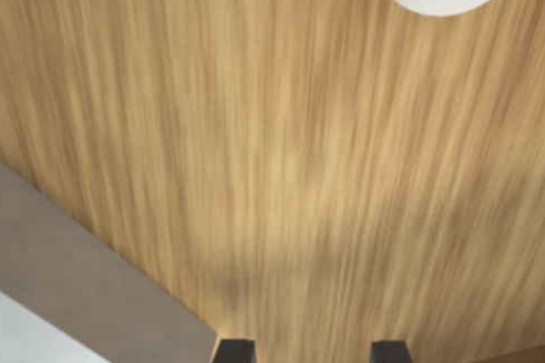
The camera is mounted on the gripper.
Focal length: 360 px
State the lateral offset of the block with respect to the gripper tips. left 10.6 cm
Robot, how far forward along the gripper's axis is the block from your fingertips? roughly 5.2 cm
